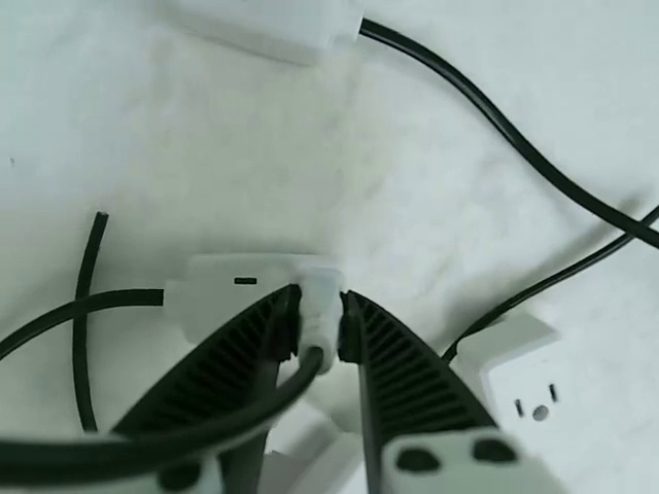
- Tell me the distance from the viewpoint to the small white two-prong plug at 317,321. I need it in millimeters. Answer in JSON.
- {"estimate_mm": 123}
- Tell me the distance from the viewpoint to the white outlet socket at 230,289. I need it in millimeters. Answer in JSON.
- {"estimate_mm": 149}
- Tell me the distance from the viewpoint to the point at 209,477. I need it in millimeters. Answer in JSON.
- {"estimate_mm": 71}
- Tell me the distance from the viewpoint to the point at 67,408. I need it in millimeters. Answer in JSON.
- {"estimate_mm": 150}
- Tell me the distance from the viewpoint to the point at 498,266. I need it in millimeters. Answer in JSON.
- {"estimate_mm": 161}
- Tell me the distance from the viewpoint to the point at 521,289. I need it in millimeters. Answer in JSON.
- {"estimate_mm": 163}
